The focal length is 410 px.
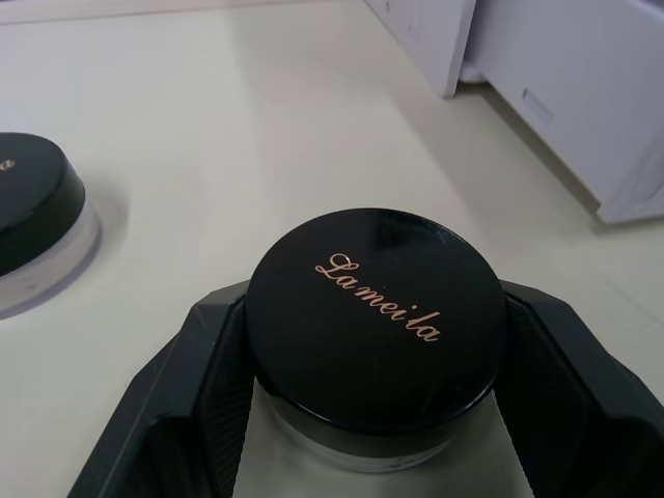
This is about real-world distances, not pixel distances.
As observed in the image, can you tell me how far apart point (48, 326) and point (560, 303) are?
0.400 feet

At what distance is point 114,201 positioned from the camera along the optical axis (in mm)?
144

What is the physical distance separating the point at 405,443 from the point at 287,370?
0.02 metres

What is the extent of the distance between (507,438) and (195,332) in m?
0.07

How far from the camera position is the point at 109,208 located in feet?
0.46

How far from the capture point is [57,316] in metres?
0.11

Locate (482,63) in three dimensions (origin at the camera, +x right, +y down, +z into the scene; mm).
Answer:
(67, -79, 177)

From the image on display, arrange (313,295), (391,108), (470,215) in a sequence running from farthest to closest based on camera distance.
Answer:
(391,108) → (470,215) → (313,295)

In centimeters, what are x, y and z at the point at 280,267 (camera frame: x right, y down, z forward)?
(-1.0, 0.4, 8.4)

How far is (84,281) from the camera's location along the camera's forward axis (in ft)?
0.39

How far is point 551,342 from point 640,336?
6.1 cm

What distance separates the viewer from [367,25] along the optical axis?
0.829 feet

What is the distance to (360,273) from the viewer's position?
3.26 inches

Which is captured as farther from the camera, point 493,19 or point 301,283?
point 493,19

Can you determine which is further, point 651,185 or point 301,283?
point 651,185

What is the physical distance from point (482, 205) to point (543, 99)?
0.05 metres

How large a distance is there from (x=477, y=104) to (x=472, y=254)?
5.02 inches

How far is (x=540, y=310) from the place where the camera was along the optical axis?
73mm

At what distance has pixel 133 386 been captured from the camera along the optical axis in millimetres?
61

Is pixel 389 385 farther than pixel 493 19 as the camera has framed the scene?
No

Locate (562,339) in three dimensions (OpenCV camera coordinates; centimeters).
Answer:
(3.8, 1.5, 6.5)

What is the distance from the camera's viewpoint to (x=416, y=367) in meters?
0.07

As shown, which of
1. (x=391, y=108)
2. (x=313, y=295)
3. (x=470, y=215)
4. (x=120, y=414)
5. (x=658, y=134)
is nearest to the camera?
(x=120, y=414)
